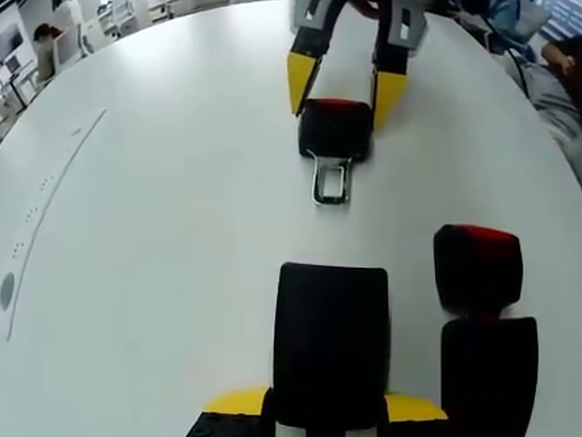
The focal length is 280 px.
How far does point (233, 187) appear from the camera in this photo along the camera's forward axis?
19.1cm

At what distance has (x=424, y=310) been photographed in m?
0.14

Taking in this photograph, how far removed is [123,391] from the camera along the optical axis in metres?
0.12

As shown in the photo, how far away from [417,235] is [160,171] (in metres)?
0.20

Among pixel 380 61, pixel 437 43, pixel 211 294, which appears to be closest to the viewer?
pixel 211 294

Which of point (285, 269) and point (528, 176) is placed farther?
point (528, 176)

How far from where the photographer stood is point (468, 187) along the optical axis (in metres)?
0.18

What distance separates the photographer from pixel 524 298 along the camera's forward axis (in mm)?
130

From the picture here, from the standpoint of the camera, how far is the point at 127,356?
5.31 inches

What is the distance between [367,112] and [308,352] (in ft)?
0.54

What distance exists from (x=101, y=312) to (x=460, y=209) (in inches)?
10.29

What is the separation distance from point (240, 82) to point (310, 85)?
0.11 m

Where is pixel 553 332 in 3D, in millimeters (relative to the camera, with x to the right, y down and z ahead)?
(181, 71, 113)

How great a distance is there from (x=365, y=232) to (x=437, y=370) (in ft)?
0.30

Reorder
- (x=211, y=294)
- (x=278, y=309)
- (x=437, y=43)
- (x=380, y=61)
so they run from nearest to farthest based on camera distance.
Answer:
(x=278, y=309) < (x=211, y=294) < (x=380, y=61) < (x=437, y=43)

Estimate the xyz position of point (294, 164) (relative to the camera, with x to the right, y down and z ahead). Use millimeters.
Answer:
(2, -39, 197)

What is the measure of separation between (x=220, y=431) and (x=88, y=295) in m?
0.16

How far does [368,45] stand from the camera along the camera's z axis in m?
0.31

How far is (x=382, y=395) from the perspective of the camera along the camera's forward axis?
93 millimetres

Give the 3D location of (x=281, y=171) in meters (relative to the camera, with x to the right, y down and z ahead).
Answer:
(-0.007, -0.034, 0.195)

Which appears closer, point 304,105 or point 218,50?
point 304,105

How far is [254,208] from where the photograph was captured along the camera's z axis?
18.0 centimetres

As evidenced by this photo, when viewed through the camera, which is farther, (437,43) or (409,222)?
(437,43)
